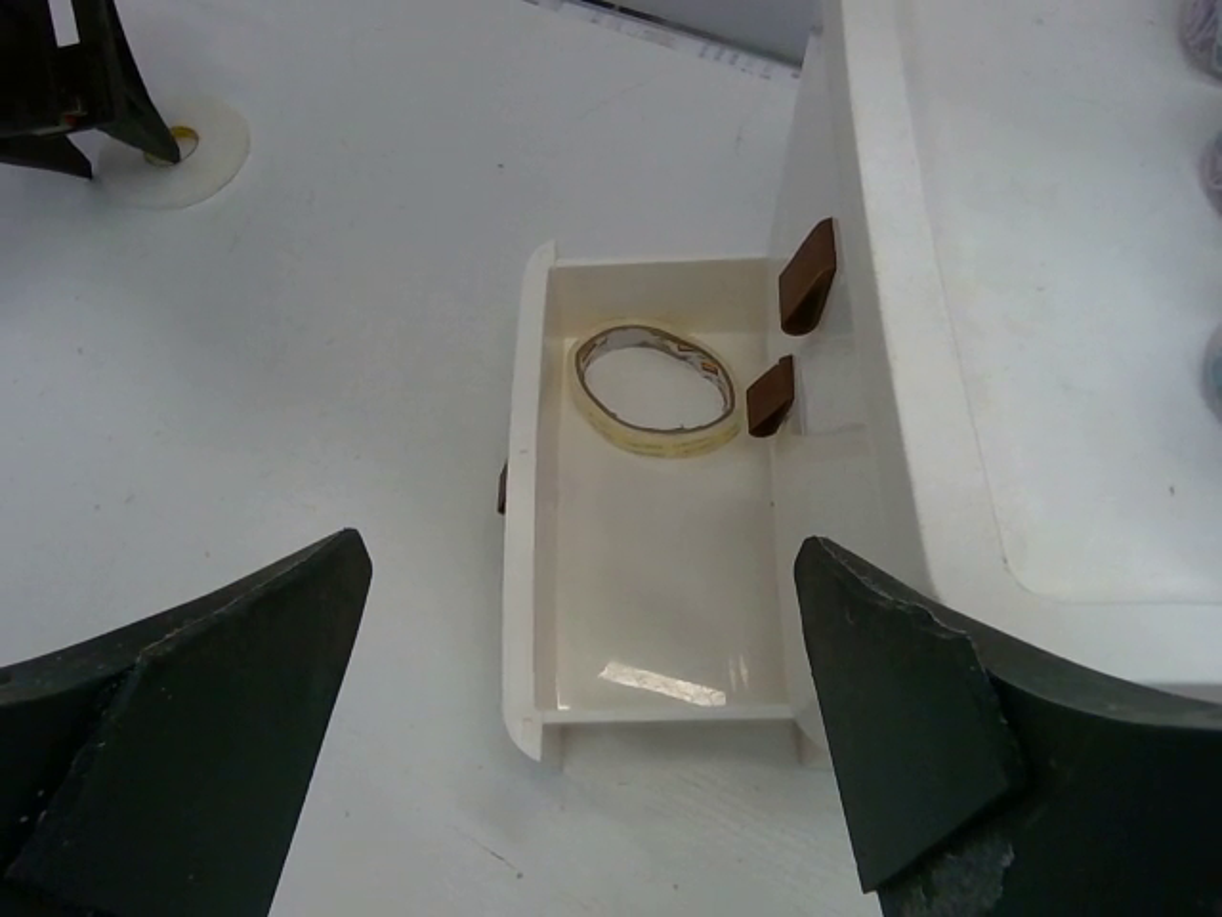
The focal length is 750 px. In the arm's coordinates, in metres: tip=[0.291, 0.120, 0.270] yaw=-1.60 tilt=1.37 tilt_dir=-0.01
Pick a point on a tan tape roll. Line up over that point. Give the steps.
Tan tape roll: pixel (646, 440)
Where the gripper would land: (620, 712)
Gap right in the picture ~ 0.011 m
Gap up in the picture ~ 0.161 m
Picture right, in the arm's axes = (cos(yaw), sin(yaw)) = (cos(-1.60), sin(-1.60)) = (-0.029, -1.000)
Picture up, in the arm's axes = (-sin(yaw), cos(yaw)) = (1.000, -0.029)
Move = gap right * picture right + gap up * picture up = 0.011 * (-0.029, -1.000) + 0.161 * (1.000, -0.029) = (0.161, -0.016) m
New position = tip + move = (0.291, 0.120) + (0.161, -0.016) = (0.452, 0.104) m
Length of the move = sqrt(0.161**2 + (-0.016)**2) = 0.162 m
Already lined up (within 0.02 m)? 0.162 >= 0.02, so no
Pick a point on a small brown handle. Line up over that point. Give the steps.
Small brown handle: pixel (808, 276)
Where the gripper would land: (620, 712)
Gap right in the picture ~ 0.064 m
Gap up in the picture ~ 0.109 m
Picture right, in the arm's axes = (cos(yaw), sin(yaw)) = (cos(-1.60), sin(-1.60)) = (-0.029, -1.000)
Picture up, in the arm's axes = (-sin(yaw), cos(yaw)) = (1.000, -0.029)
Move = gap right * picture right + gap up * picture up = 0.064 * (-0.029, -1.000) + 0.109 * (1.000, -0.029) = (0.107, -0.067) m
New position = tip + move = (0.291, 0.120) + (0.107, -0.067) = (0.398, 0.053) m
Length of the move = sqrt(0.107**2 + (-0.067)**2) = 0.126 m
Already lined up (within 0.02 m)? 0.126 >= 0.02, so no
